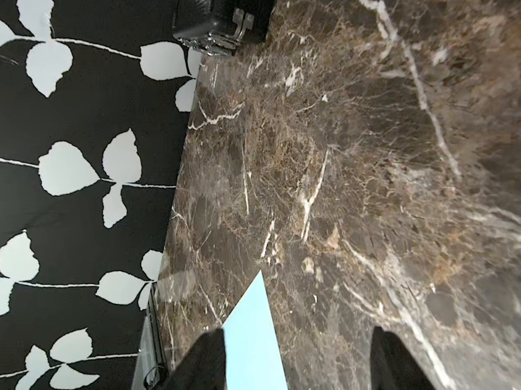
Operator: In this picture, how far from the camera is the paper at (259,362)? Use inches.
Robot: 11.5 inches.
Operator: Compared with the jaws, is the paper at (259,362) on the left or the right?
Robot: Left.
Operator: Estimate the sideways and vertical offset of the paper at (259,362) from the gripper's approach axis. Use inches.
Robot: 1.2 inches to the left, 7.7 inches down.
